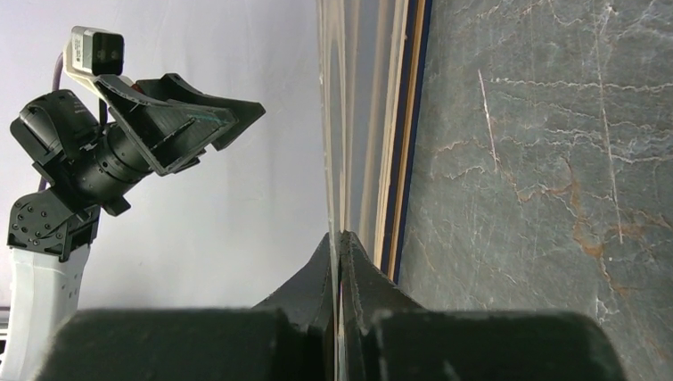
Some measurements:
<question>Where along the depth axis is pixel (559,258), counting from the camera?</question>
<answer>around 6 inches</answer>
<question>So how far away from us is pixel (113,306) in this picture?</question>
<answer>around 33 inches</answer>
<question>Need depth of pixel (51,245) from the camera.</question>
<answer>around 16 inches</answer>
